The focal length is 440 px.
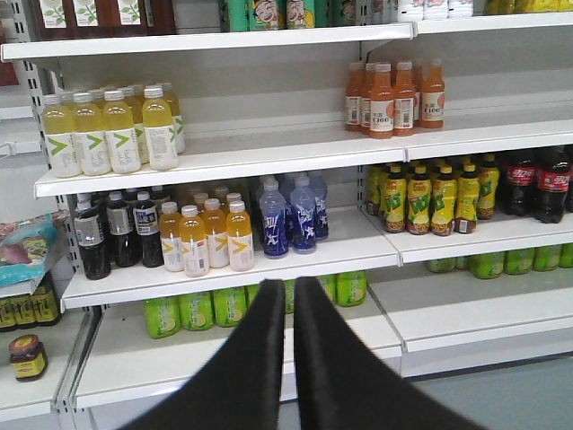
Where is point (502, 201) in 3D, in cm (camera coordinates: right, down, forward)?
(69.7, -4.4, 144.7)

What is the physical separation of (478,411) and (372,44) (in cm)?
109.4

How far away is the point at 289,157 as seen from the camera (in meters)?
1.119

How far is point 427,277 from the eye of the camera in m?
1.595

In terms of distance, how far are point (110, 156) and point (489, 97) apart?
1.197 meters

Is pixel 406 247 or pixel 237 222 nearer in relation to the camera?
pixel 237 222

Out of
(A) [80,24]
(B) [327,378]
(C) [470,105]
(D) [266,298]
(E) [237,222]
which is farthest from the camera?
(C) [470,105]

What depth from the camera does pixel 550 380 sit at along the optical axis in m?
1.369

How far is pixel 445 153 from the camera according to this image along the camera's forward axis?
116.5 cm

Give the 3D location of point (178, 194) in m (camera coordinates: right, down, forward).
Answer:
(-0.313, -0.060, 1.285)

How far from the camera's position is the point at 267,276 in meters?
1.212

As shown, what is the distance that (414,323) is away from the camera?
138.0 cm

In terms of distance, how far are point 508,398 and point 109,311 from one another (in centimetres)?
125.5

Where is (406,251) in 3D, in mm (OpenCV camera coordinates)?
(338, 104, 1263)

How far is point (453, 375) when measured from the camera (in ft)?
4.606

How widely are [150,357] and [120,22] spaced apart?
893 mm

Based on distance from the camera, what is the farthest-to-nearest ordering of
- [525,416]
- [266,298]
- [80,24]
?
[525,416]
[80,24]
[266,298]

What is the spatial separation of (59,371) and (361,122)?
110.3 cm

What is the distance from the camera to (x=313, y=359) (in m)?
0.080

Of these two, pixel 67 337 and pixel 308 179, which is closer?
pixel 308 179

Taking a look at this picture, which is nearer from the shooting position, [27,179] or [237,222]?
[237,222]

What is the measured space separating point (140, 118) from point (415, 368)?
3.413 ft

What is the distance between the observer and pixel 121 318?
4.788 feet
